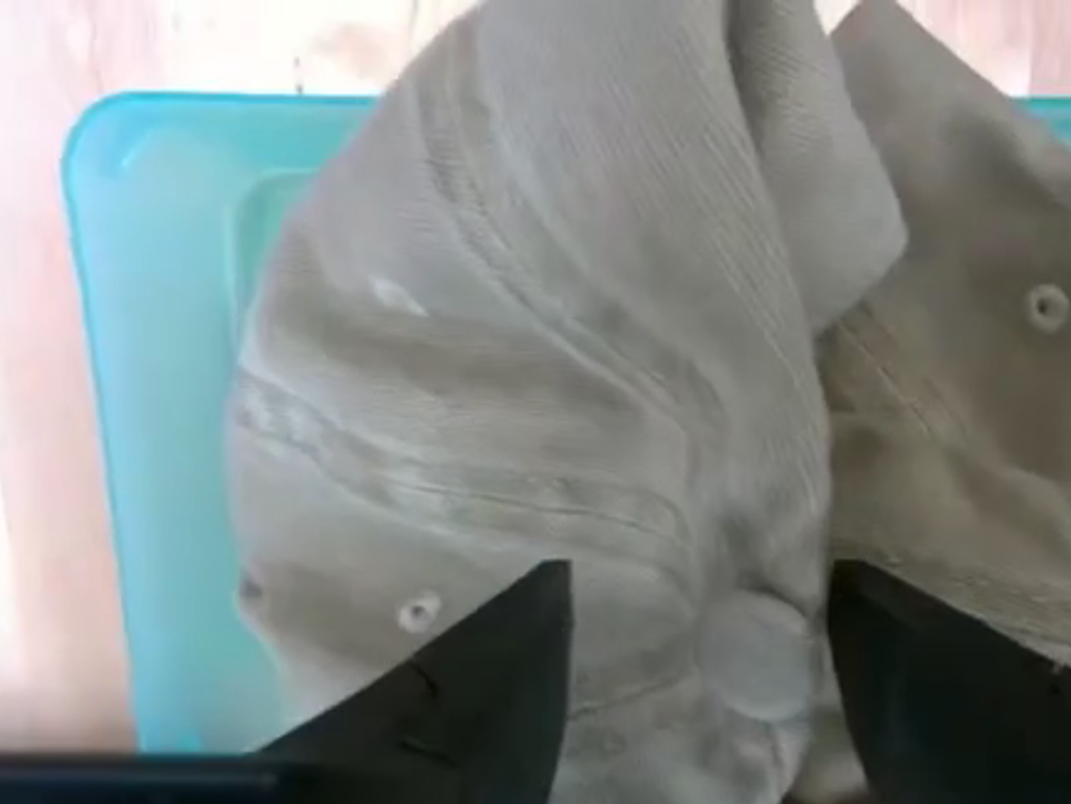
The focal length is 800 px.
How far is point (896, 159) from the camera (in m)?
0.130
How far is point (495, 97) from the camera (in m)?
0.106
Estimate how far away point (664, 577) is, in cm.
11.0
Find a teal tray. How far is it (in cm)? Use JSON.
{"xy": [154, 372], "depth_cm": 22.9}
